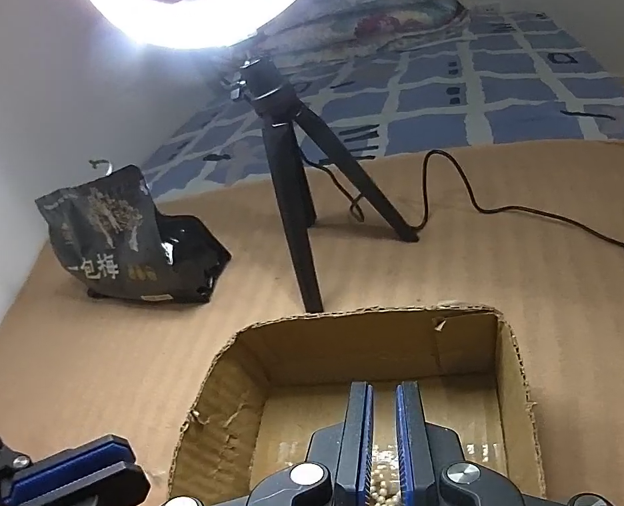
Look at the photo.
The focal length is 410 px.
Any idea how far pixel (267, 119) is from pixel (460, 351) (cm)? The 3D distance between pixel (267, 119) and pixel (460, 351) comes to 20cm.
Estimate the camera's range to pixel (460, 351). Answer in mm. Pixel (460, 351) lies at roughly 218mm from the camera.
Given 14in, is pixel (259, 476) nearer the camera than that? yep
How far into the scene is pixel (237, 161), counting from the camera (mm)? From the lens, pixel (237, 161) is about 650mm away.
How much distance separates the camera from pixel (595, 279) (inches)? The depth of pixel (595, 279) is 10in.
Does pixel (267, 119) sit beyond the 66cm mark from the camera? nope
